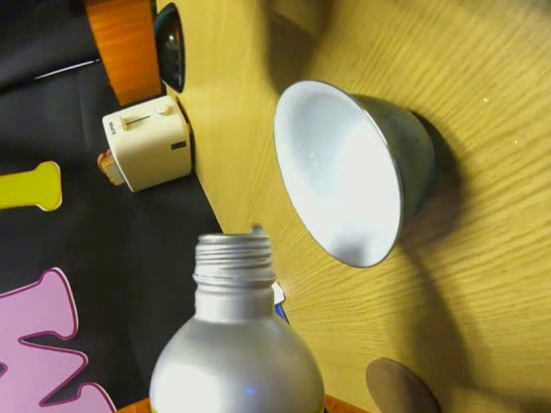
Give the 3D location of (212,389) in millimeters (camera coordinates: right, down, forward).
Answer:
(-17, 61, 78)

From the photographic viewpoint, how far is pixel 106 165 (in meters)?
0.569

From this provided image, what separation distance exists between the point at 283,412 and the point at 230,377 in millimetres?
21

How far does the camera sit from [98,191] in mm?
591

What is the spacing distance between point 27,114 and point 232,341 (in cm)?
77.6

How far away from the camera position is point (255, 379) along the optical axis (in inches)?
3.21

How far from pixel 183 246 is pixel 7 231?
0.386 m

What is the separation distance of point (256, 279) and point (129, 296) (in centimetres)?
51.1

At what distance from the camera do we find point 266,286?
10.1 cm

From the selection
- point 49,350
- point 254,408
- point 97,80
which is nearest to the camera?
point 254,408

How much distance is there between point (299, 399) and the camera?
0.084 meters

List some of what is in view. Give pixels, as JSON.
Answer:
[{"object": "round brown coaster", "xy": [404, 397]}, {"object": "silver water bottle", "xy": [235, 365]}, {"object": "teacup", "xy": [345, 172]}]

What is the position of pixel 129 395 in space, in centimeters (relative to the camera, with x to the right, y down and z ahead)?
(-24.1, 35.5, 40.1)

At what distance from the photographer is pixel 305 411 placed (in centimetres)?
8.3

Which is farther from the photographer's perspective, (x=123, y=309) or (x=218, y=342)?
(x=123, y=309)

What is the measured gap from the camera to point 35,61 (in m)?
0.505

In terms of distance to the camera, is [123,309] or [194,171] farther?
[194,171]

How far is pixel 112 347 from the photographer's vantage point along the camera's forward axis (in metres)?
0.445
